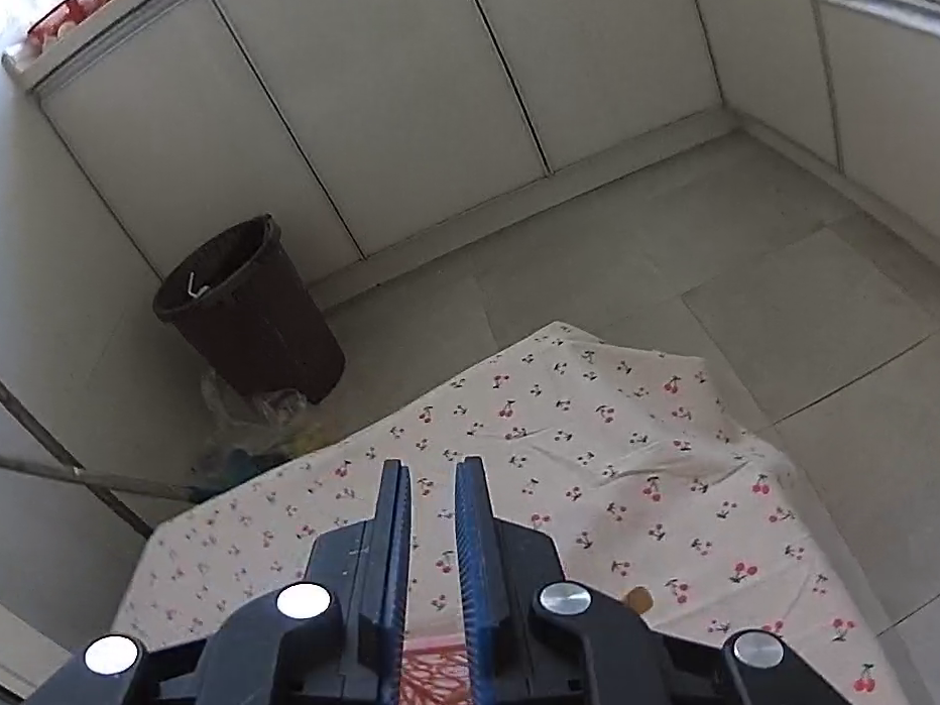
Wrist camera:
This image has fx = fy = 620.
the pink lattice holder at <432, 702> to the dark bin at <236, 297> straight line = 0.769 metres.
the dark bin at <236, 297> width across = 0.213 metres.
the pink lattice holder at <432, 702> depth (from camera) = 0.267 metres.
